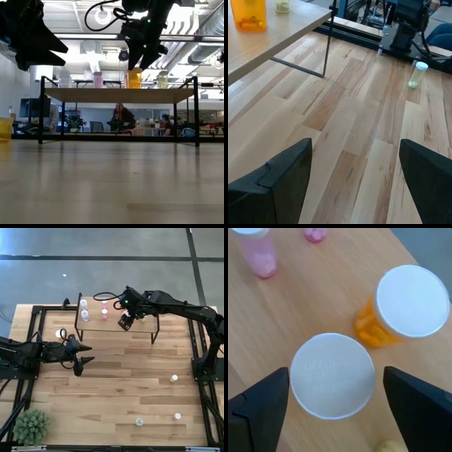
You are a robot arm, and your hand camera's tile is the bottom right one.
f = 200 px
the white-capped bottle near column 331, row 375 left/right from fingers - left: 0.5 cm
